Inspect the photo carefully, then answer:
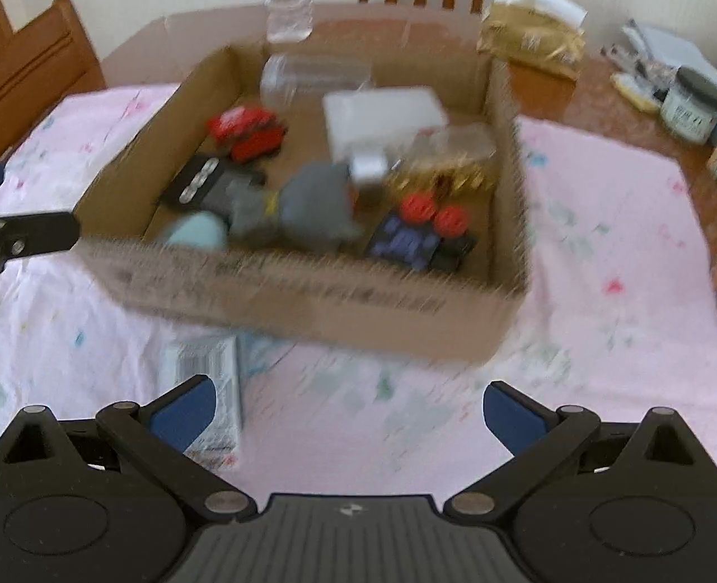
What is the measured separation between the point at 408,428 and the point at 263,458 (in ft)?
0.261

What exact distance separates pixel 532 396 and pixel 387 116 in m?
0.205

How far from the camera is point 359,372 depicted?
232mm

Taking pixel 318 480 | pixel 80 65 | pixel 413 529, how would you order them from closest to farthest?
pixel 413 529, pixel 318 480, pixel 80 65

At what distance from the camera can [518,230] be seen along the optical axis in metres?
0.188

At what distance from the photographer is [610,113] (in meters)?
0.381

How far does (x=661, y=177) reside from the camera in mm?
320

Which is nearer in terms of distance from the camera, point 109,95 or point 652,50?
point 109,95

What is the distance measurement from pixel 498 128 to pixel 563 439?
255 millimetres

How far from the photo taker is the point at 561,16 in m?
0.355

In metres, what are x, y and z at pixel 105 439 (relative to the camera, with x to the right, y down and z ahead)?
(-0.055, 0.032, 0.075)

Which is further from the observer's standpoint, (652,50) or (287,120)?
(652,50)

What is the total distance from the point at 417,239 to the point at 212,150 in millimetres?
203

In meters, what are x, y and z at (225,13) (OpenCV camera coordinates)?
(-0.219, -0.462, 0.557)

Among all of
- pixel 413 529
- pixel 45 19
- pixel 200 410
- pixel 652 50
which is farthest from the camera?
pixel 652 50

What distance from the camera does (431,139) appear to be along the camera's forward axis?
245mm

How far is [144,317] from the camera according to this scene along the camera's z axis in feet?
0.828

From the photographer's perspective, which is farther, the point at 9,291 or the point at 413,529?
the point at 9,291

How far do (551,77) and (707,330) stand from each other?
34.3cm

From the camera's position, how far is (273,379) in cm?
23.1

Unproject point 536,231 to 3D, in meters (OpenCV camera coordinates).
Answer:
(0.131, -0.044, 0.284)

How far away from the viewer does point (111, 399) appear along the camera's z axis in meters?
0.223

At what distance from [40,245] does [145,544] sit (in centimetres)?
15.0
